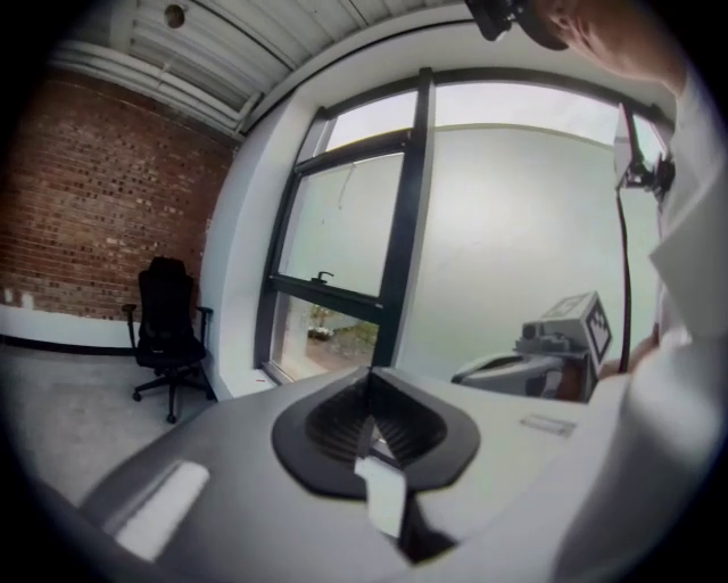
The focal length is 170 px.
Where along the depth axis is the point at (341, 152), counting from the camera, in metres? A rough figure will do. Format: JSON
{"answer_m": 0.86}
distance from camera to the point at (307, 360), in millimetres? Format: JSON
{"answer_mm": 963}
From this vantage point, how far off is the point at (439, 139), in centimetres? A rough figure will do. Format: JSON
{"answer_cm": 67}
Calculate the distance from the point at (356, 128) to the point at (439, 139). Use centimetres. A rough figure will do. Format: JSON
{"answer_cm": 58}
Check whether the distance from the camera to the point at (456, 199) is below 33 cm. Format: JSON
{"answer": false}
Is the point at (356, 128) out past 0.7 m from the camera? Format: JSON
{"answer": true}
